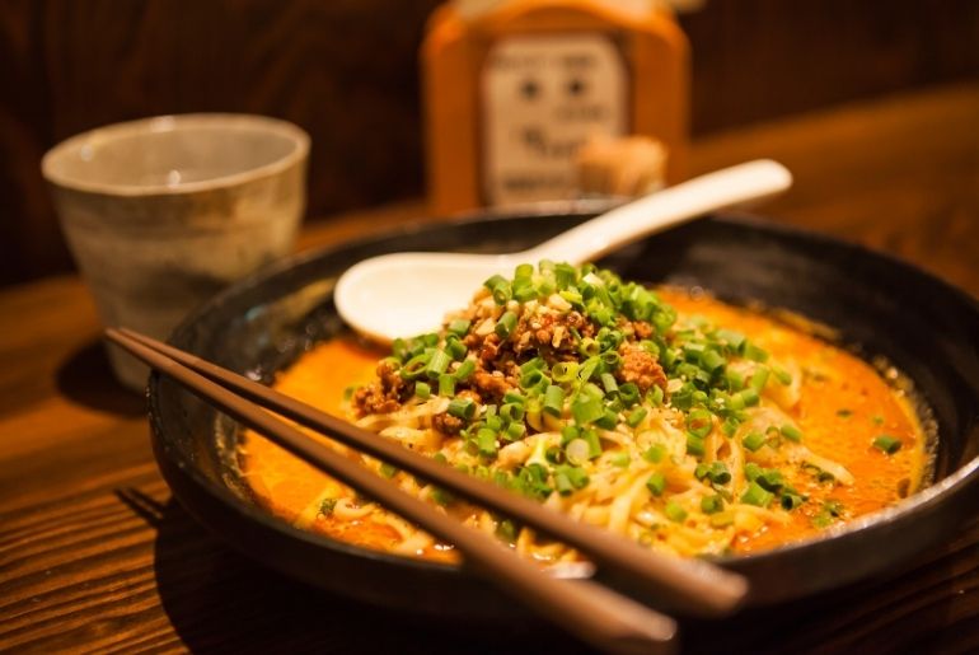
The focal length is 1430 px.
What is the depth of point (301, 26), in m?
0.615
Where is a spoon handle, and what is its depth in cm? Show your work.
Position in the image: (664, 210)
Edges: (514, 258), (786, 169)
Size in pixels = √((786 - 514)² + (258 - 169)²) = 286 px
Physical size ≈ 9.7 cm
Depth = focal length × physical size / size in pixels = 1430 × 9.7 / 286 = 48.5 cm
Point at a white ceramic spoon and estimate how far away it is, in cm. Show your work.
Position in the image: (457, 274)
Edges: (342, 312), (788, 174)
Size in pixels = √((788 - 342)² + (312 - 174)²) = 467 px
Physical size ≈ 15.5 cm
Depth = focal length × physical size / size in pixels = 1430 × 15.5 / 467 = 47.5 cm
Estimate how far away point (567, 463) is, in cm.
37.1
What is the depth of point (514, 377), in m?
0.393
